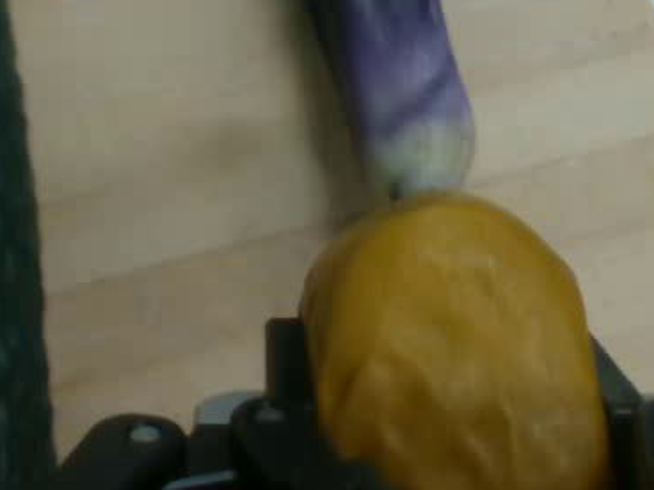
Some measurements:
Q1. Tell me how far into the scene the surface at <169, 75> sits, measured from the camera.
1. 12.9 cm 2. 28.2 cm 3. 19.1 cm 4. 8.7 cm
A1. 2. 28.2 cm

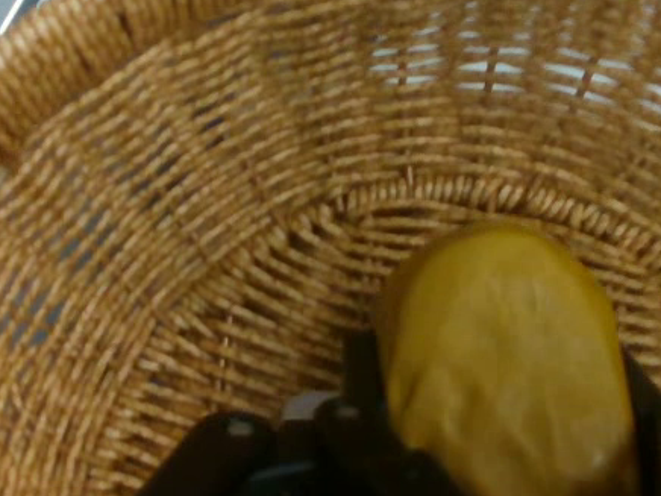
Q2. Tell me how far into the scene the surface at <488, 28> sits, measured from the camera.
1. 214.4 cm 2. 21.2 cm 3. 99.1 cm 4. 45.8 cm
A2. 2. 21.2 cm

